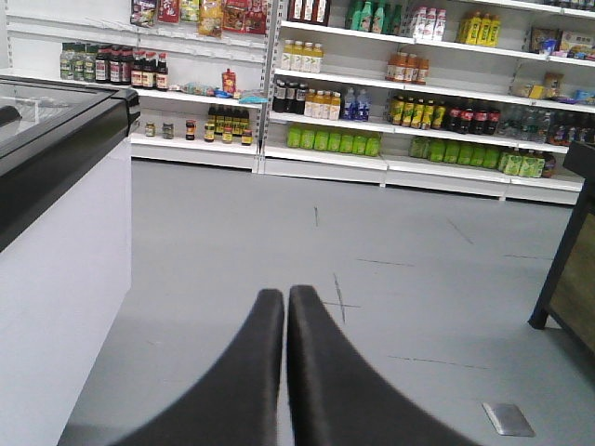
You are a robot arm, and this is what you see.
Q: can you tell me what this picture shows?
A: a dark gripper points out over a plain grey floor toward white shelves stocked with rows of colourful bottles and jars, with counter-like units on either side.
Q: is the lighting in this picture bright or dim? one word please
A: bright
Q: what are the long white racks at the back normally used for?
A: holding and displaying goods
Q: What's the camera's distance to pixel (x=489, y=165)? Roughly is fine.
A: 3.5 metres
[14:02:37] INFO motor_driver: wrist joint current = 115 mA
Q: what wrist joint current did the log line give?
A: the log gave a wrist joint current of 115 mA.
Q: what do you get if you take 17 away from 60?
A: it's 43
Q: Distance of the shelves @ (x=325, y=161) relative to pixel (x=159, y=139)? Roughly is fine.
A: 1.2 metres
